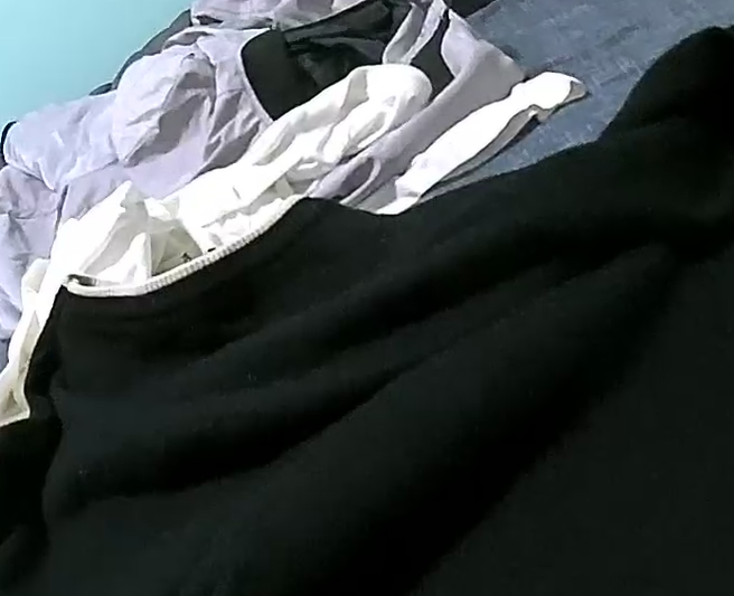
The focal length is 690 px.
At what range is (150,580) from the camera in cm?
22.3

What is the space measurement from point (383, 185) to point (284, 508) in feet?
0.955

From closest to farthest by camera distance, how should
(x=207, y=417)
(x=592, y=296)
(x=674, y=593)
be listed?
(x=674, y=593) < (x=592, y=296) < (x=207, y=417)

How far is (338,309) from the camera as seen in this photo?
0.260 metres

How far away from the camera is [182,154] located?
0.559 meters

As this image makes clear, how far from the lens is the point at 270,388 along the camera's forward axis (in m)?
0.265

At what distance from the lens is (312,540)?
0.170 metres

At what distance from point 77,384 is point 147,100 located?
32.8 cm

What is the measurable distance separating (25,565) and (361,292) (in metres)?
0.193

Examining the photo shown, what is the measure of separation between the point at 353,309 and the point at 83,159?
495 mm

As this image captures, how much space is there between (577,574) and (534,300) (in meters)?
0.090

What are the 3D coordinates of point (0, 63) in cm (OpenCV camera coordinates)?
(-60.5, -46.0, 105.3)

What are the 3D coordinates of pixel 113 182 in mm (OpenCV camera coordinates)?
(-225, -115, 603)

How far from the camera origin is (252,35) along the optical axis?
1.954 feet

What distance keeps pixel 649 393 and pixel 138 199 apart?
1.155ft

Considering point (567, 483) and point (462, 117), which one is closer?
point (567, 483)

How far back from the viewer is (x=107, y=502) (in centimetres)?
28.0

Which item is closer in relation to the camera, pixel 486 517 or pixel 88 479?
pixel 486 517

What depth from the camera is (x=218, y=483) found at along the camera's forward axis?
0.847ft

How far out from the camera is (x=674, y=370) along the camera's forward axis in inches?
7.23

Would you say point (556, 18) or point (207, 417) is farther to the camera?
point (556, 18)

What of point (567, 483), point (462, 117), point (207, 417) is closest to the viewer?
point (567, 483)

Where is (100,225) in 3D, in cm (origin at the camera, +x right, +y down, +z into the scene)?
(-16.8, -5.3, 42.3)
